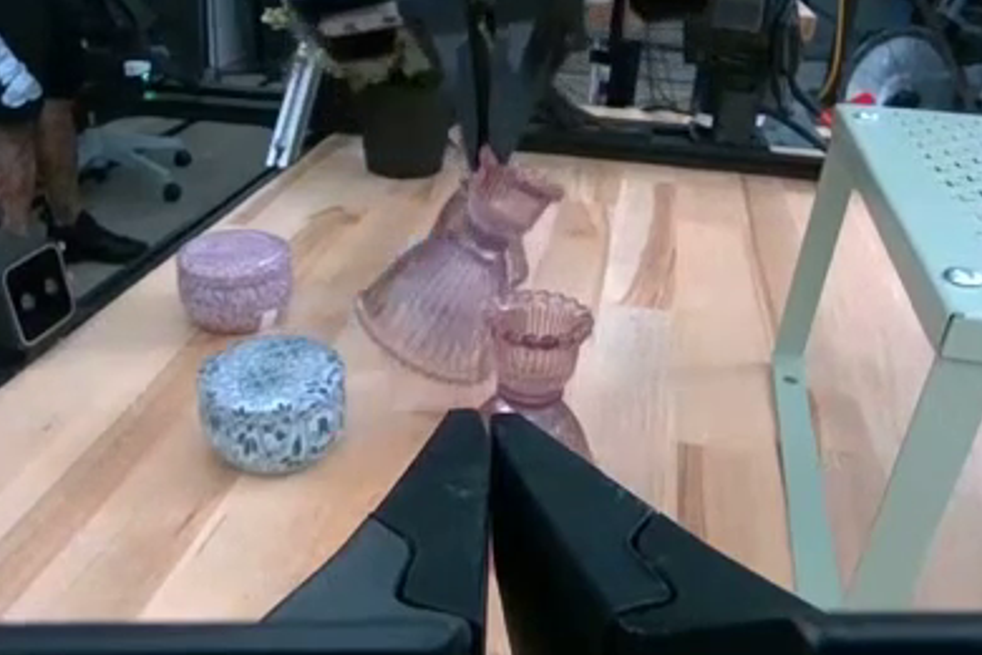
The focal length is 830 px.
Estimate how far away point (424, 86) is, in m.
0.622
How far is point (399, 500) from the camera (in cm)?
7.9
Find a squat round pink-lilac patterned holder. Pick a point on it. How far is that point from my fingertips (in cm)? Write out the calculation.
Where the fingertips would meet: at (505, 463), depth: about 10.9 cm
Squat round pink-lilac patterned holder: at (235, 265), depth: about 43.4 cm
Forward = object depth - fingertip depth = 43.4 - 10.9 = 32.5 cm
Right of the fingertips: about -11.1 cm
Down from the fingertips: about -4.9 cm
Straight-line distance = sqrt(forward^2 + right^2 + down^2) = sqrt(32.5^2 + (-11.1)^2 + (-4.9)^2) = 34.7 cm
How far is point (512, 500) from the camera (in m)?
0.089
